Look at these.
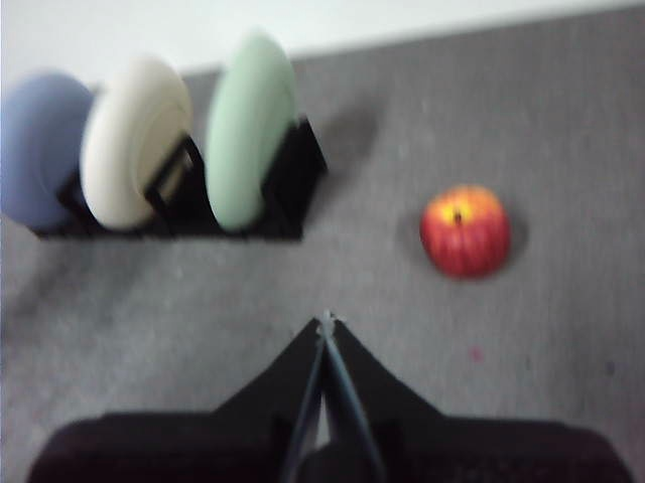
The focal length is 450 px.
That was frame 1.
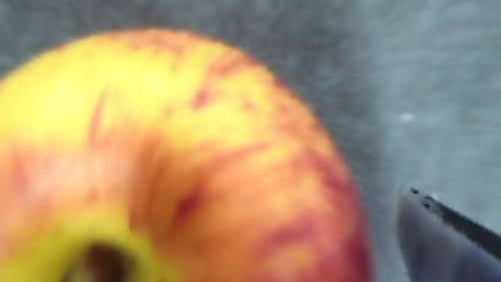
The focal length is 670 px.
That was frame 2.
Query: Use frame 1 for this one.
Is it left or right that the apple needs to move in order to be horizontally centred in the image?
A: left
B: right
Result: A
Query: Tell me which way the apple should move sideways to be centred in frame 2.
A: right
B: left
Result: A
